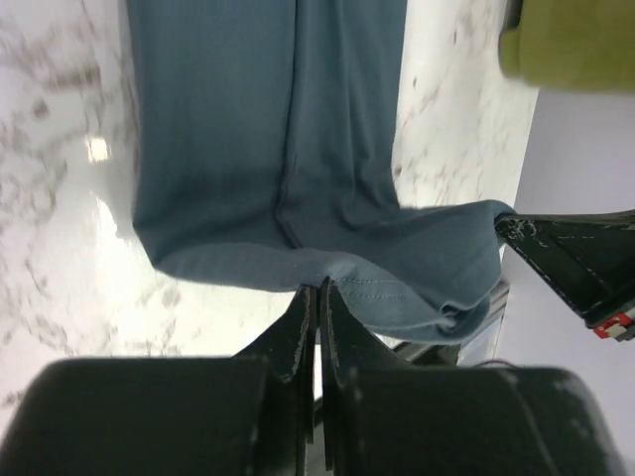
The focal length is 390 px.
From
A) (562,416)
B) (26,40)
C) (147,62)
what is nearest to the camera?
(562,416)

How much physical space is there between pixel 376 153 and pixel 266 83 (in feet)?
0.416

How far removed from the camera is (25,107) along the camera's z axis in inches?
6.80

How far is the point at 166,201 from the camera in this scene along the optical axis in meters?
0.225

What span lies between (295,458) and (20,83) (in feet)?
0.643

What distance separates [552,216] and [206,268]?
0.223 m

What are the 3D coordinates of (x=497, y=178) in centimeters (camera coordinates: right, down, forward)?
(26.0, -9.0, 57.7)

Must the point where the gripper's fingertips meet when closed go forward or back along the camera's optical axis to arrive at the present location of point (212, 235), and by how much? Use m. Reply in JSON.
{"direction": "forward", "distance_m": 0.094}

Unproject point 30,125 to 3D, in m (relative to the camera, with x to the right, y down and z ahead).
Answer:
(-0.134, -0.052, 0.176)

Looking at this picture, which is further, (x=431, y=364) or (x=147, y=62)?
(x=431, y=364)

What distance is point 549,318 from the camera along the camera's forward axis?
0.728 m

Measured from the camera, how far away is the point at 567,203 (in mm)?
659

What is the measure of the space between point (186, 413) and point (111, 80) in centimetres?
21.0

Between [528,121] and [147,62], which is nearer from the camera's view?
[147,62]

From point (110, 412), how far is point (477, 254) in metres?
0.234

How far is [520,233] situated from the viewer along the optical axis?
262 millimetres

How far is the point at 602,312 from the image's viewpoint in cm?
23.0

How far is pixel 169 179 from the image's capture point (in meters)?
0.222

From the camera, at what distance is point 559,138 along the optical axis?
64.3 centimetres

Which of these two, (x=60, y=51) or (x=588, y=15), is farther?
(x=588, y=15)

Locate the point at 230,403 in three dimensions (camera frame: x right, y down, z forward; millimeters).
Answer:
(-8, 14, 32)

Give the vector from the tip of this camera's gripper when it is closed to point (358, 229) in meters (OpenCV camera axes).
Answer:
(0.028, -0.026, 0.135)

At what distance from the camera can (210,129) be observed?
23.3cm

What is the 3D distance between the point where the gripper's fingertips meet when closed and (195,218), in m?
0.120

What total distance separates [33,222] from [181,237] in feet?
0.235

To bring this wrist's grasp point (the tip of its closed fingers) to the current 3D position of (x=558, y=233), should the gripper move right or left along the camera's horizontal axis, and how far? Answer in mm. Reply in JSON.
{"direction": "right", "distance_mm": 155}

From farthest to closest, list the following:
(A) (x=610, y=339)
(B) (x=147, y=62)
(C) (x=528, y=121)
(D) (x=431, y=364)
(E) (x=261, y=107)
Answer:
(A) (x=610, y=339) > (C) (x=528, y=121) > (D) (x=431, y=364) > (E) (x=261, y=107) > (B) (x=147, y=62)
